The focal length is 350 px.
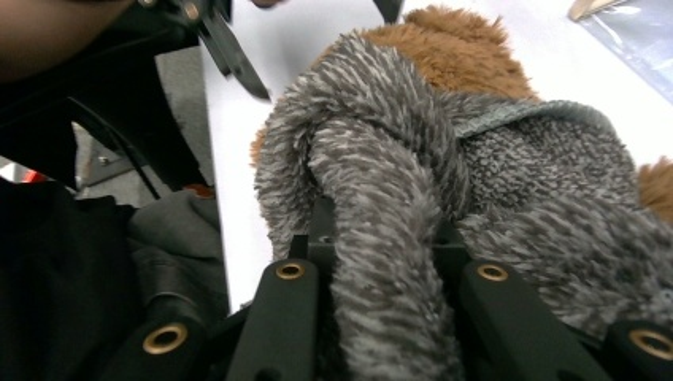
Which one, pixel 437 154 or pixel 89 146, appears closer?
pixel 437 154

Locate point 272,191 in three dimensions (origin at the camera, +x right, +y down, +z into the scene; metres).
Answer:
(-0.019, 0.000, 0.101)

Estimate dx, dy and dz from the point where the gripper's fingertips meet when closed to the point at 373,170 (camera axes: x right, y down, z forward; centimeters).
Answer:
(0.0, -1.1, -3.0)

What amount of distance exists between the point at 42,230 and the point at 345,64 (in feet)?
1.027

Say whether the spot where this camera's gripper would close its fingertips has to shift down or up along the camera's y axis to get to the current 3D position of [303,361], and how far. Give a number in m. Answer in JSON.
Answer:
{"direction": "down", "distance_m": 0.018}

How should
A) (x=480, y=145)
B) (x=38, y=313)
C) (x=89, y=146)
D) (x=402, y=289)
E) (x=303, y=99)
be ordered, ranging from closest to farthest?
(x=402, y=289), (x=303, y=99), (x=480, y=145), (x=38, y=313), (x=89, y=146)

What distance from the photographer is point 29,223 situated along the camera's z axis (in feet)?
0.934

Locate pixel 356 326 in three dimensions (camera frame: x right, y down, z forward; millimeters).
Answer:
(4, 26, 65)

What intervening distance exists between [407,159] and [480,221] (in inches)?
1.37

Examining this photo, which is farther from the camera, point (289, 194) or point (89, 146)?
point (89, 146)

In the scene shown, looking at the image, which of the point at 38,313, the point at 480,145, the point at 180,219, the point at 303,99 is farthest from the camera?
the point at 180,219

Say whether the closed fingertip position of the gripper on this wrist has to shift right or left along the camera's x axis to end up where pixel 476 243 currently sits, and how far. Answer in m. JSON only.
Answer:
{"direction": "right", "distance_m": 0.031}

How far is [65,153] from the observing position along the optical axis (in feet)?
3.438

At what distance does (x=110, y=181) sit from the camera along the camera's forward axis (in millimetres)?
1272

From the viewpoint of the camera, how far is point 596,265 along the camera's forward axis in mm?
83

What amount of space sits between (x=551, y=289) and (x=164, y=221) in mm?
352

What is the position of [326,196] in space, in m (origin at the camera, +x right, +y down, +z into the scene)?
(-0.003, 0.002, 0.096)

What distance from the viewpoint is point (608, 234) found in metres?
0.084

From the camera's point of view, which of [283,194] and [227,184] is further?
[227,184]

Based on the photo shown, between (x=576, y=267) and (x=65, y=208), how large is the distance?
0.362 m

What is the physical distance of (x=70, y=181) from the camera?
3.506ft

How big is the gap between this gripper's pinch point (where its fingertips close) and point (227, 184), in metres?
0.180

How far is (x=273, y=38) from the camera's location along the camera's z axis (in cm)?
34.0

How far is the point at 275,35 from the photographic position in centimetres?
34.3

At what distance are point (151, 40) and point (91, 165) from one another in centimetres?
124.8

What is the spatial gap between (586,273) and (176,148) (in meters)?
0.507

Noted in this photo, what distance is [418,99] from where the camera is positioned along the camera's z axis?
0.093 metres
